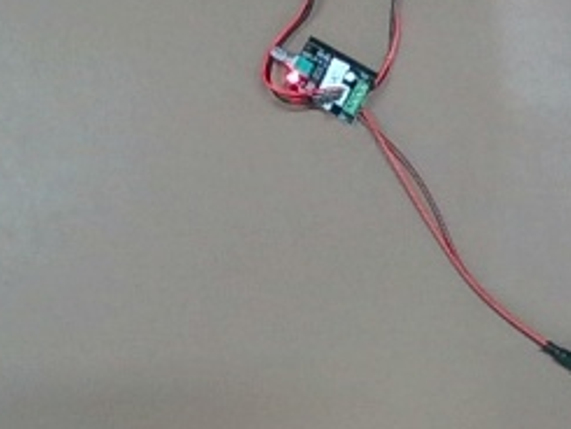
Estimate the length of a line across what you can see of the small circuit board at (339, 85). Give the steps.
Actual size ≈ 4.9 cm
Endpoints: (296, 59), (364, 100)
Apparent size = sqrt((364 - 296)^2 + (100 - 59)^2) = 79 px
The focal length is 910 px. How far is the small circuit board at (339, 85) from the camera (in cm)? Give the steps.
Depth = focal length * actual size / apparent size = 910 * 4.9 / 79 = 56.4 cm
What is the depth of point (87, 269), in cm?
59.5
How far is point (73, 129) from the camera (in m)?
0.583
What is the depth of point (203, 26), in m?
0.570
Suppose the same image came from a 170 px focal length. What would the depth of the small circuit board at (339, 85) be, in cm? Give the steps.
Depth = focal length * actual size / apparent size = 170 * 4.9 / 79 = 10.5 cm
